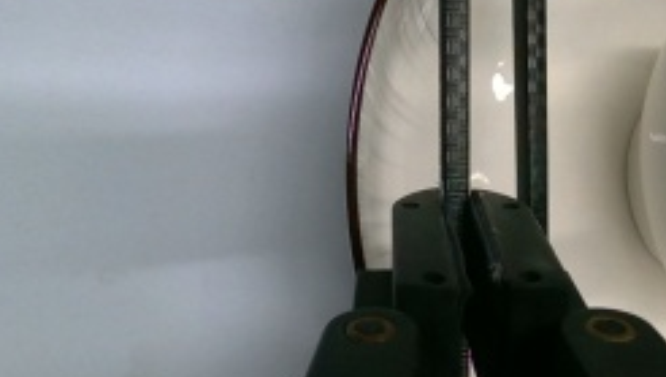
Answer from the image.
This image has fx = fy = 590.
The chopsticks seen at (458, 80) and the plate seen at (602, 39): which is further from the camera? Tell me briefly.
That's the plate.
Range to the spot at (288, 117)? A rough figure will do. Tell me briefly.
The spot at (288, 117) sits about 14 cm away.
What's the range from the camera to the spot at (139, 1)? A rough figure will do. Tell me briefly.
Looks like 13 cm.
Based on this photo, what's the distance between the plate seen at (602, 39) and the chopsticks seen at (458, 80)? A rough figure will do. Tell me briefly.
Close to 9 cm.
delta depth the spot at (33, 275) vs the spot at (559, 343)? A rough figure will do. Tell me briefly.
The spot at (33, 275) is farther by 5 cm.
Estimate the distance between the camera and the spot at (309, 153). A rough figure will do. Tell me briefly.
Its depth is about 14 cm.
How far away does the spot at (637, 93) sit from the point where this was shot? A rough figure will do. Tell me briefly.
Roughly 16 cm.
